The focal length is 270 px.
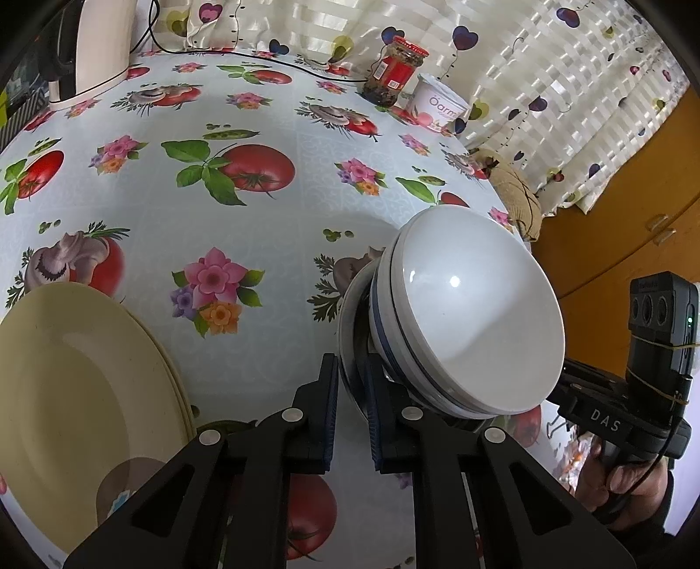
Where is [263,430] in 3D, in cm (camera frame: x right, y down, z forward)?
(-2.5, 4.0, 6.9)

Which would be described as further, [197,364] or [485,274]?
[485,274]

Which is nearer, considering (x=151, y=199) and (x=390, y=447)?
(x=390, y=447)

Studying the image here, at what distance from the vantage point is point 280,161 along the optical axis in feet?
0.713

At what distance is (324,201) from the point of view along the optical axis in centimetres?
21.6

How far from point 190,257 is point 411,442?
15.8cm

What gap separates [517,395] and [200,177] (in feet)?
0.826

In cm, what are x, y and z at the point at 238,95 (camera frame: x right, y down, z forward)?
(-13.6, -24.7, 24.7)

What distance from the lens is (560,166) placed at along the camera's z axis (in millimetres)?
619

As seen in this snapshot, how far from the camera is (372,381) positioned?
0.323 ft

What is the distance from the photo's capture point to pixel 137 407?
3.22 inches

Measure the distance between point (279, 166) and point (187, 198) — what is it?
0.289 ft

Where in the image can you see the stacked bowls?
(463, 324)

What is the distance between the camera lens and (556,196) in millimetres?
675

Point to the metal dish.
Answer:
(350, 345)

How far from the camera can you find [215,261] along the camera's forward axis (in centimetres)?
15.5

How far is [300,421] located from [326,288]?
11.4cm

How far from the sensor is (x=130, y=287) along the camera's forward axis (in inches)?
4.86

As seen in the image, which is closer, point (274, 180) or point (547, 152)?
point (274, 180)
